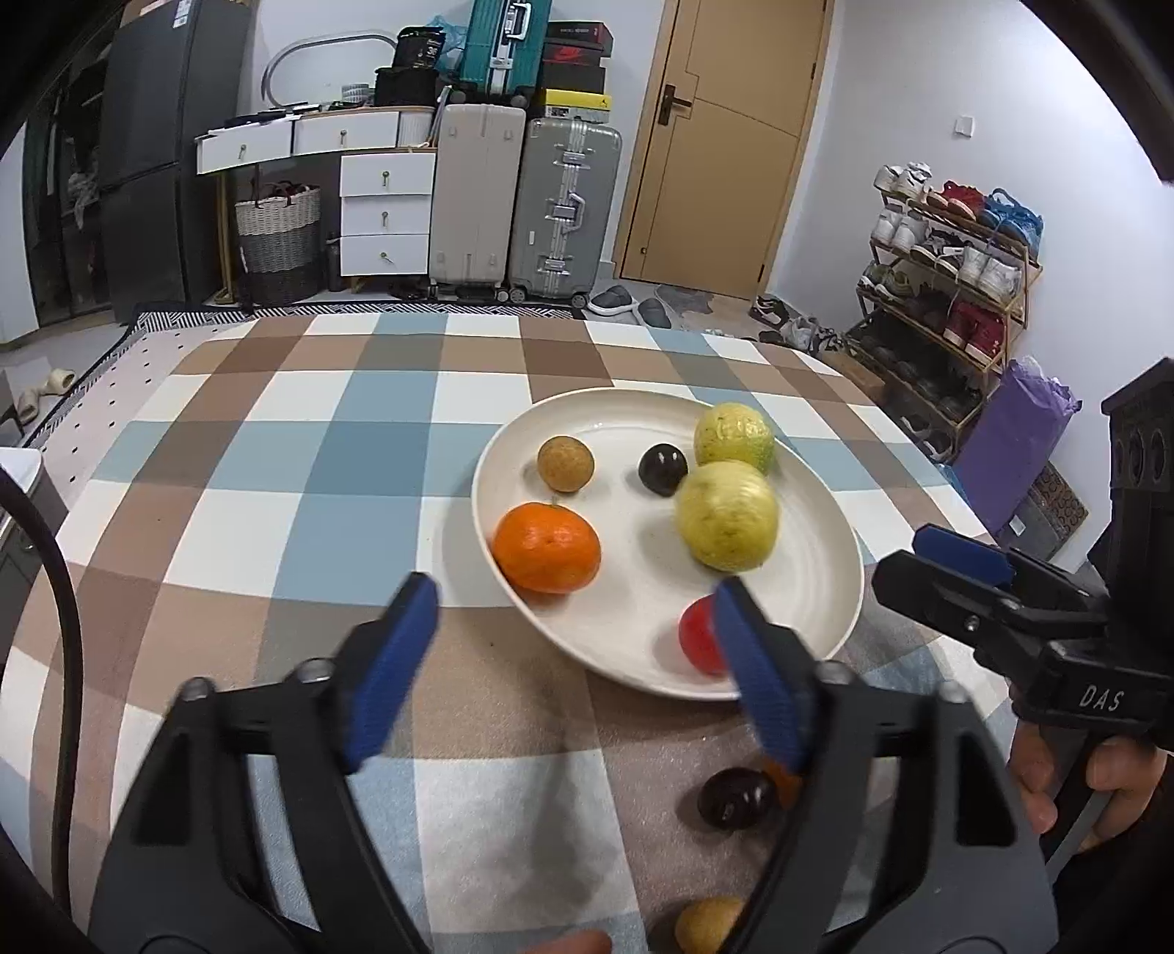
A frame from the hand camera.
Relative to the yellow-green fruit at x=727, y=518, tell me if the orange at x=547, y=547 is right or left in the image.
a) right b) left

b) left

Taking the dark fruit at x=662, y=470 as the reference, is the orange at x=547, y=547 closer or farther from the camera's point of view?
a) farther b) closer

b) closer

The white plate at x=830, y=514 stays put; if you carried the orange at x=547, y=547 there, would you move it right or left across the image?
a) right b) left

a) right

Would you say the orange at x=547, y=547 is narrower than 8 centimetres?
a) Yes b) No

a) Yes

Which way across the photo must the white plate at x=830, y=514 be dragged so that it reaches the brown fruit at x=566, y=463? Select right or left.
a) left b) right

a) left

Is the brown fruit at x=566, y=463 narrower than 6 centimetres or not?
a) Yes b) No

a) Yes

